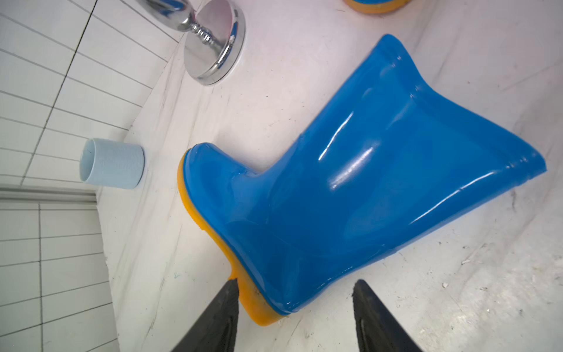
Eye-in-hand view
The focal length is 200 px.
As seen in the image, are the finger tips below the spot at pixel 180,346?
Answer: No.
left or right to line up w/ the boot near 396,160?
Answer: Right.
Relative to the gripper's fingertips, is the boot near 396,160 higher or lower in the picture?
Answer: Higher.
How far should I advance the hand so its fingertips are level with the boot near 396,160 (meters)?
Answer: Around 0.110 m.
